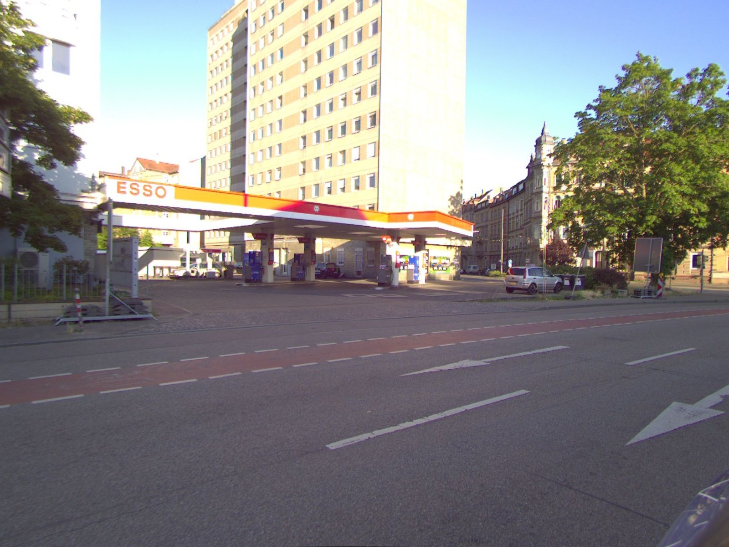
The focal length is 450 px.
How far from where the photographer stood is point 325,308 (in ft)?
51.9

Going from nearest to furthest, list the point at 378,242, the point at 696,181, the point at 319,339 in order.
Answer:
the point at 319,339, the point at 696,181, the point at 378,242

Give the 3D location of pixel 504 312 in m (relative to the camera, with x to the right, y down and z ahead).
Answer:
(5.28, 1.41, 17.31)

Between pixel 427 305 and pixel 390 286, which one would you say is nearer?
pixel 427 305

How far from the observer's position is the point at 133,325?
1102 centimetres

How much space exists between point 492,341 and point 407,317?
522cm

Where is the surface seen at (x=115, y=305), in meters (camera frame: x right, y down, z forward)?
(-6.57, 0.82, 11.76)

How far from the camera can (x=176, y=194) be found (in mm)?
18597

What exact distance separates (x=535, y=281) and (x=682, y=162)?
1322cm

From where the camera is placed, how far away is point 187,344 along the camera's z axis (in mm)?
8891

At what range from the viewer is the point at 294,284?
28715 mm

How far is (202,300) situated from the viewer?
671 inches

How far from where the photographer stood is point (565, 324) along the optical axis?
13179 mm

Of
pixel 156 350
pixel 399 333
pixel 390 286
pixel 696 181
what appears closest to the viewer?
pixel 156 350

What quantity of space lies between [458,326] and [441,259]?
116ft

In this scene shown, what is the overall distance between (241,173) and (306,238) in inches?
1690

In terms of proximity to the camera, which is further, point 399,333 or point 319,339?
point 399,333

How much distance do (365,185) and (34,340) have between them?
116 feet

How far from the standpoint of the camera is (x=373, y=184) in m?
41.9

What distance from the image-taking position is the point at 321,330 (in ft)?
36.4

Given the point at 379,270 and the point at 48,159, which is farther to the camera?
the point at 379,270

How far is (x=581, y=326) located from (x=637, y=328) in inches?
52.1

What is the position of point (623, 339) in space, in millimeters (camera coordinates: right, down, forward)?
(5824, 1423, 10411)
